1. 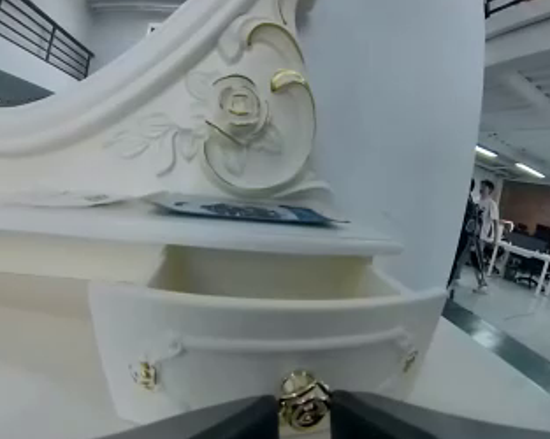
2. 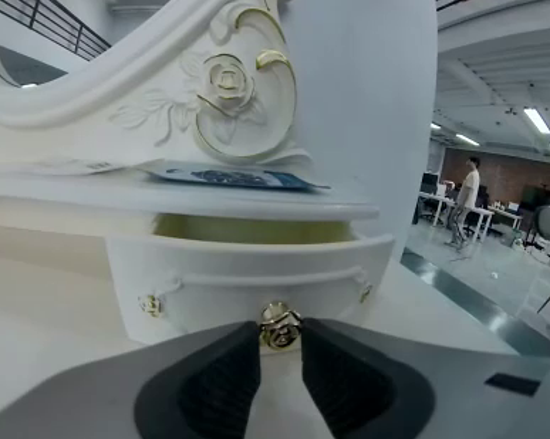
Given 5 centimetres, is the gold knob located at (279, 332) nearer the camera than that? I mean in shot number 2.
Nope.
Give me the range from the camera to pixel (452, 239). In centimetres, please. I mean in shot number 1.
About 40.0 centimetres.
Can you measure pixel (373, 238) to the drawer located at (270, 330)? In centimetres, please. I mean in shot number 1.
About 11.1 centimetres.
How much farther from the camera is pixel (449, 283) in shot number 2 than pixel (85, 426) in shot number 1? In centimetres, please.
191.9 centimetres.
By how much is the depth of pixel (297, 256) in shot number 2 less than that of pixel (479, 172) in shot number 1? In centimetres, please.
417.8 centimetres.
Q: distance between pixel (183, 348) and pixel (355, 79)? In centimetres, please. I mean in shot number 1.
About 36.3 centimetres.
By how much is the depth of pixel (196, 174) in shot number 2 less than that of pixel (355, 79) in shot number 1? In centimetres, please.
16.8 centimetres.
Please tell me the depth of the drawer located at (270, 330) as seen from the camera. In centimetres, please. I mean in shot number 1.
About 10.0 centimetres.
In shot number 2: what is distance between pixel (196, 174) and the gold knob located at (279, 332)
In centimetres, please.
About 12.8 centimetres.
